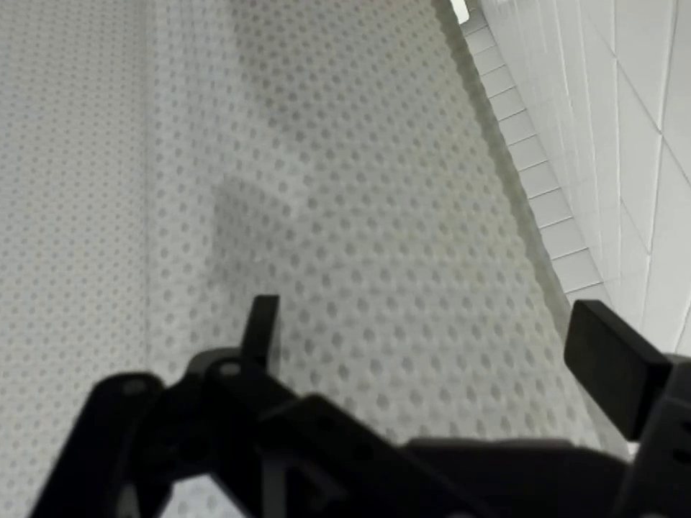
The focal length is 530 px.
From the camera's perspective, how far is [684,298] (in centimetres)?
47.3

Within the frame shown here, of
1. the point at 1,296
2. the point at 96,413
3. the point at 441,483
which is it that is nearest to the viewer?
the point at 441,483

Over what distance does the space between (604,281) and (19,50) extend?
0.947m

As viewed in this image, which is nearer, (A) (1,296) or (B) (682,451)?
(B) (682,451)

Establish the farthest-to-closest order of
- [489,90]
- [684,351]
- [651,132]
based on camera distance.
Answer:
[489,90]
[684,351]
[651,132]

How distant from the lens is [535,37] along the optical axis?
704 millimetres

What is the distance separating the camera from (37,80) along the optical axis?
37.7 centimetres

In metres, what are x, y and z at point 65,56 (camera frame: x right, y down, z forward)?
(-0.213, -0.154, 0.395)

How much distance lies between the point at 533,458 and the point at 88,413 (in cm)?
8.0

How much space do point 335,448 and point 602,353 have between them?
9.2 cm

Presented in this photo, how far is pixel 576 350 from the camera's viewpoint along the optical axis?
15.8 cm

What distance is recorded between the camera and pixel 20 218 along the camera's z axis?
32.7 centimetres

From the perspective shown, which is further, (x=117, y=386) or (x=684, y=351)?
(x=684, y=351)

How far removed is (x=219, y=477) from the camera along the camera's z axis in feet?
0.367

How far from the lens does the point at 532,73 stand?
881 mm

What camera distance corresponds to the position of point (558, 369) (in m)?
0.187

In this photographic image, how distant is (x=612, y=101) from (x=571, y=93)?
183 millimetres

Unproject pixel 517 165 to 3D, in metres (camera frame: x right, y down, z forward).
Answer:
(0.386, -0.212, 1.206)

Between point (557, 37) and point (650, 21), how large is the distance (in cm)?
29.1

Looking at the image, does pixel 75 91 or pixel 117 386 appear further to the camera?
pixel 75 91

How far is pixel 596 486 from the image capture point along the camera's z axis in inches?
3.40

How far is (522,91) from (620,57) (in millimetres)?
832

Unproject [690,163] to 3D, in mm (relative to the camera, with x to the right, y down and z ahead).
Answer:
(212, -59, 332)
